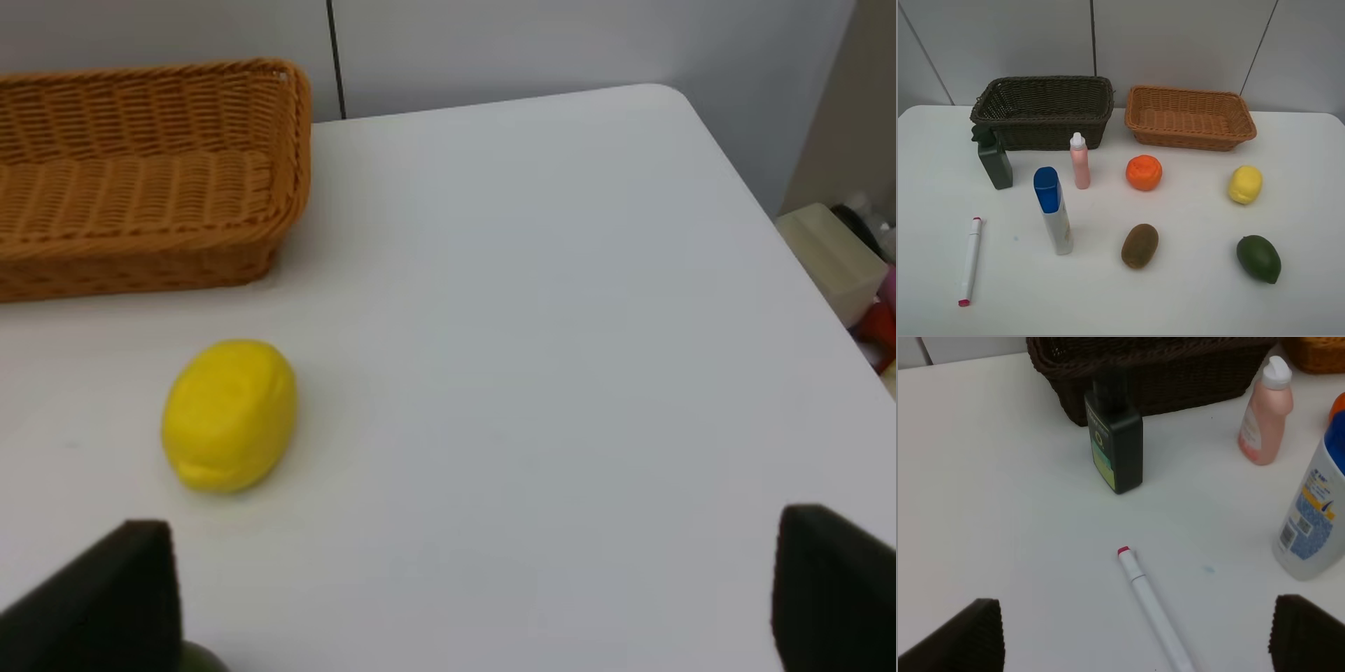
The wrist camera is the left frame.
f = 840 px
distance camera the lemon seen at column 227, row 415
I need it in cm. Just the number.
40.3
How far back from the lens is the empty tan basket seen at column 142, row 183? I need it in cm. Just the number.
61.7
How far into the scene is the point at column 77, row 52, counting from the camera? I need it in cm. Just the number.
66.2
By how much does the camera's distance to the point at column 887, row 132 exceed its distance to the point at column 61, row 642? I need it in cm. Just the number.
68.0
is the camera less than 70 centimeters away from the point at column 672, row 280
Write 1 for yes and 0 for no.
1
In this picture, how far from the camera is the point at column 254, row 169? I need it in cm. Just the number.
62.8
For this image, determine the depth of the point at column 591, row 222. I need it in cm. Just the number.
58.5
Distance from the lemon seen at column 227, row 415 to the empty tan basket seen at column 142, row 183? I need it in cm. Just the number.
28.6
